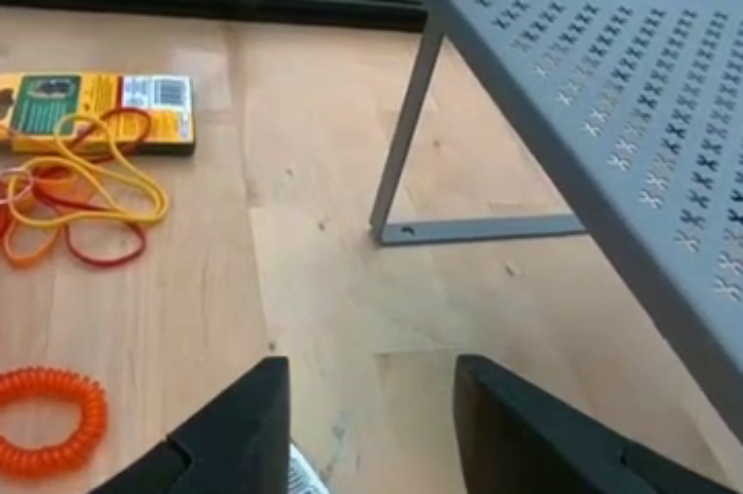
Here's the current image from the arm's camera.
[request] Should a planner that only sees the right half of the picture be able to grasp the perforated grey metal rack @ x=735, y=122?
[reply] yes
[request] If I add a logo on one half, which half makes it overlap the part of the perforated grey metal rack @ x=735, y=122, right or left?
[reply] right
